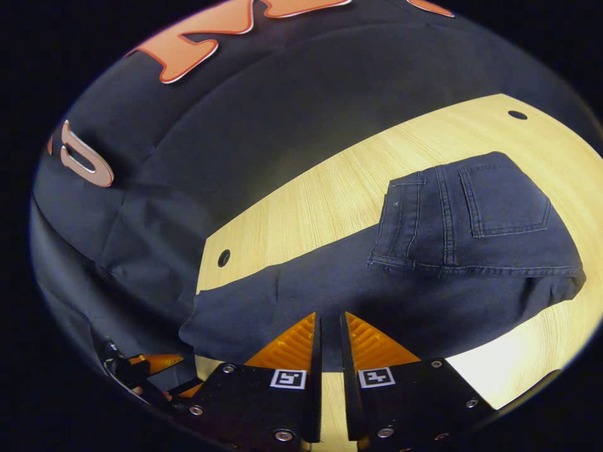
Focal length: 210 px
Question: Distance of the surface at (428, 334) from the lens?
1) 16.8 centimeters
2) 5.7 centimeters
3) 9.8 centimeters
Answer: 3

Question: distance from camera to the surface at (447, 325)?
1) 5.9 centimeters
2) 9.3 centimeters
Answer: 2

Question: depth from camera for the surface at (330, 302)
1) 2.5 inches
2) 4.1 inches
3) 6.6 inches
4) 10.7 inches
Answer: 3

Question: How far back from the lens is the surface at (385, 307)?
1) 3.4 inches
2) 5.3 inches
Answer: 2

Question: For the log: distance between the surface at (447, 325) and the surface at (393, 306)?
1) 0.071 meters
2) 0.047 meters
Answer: 2

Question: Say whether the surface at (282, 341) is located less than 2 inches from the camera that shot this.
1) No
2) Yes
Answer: 1

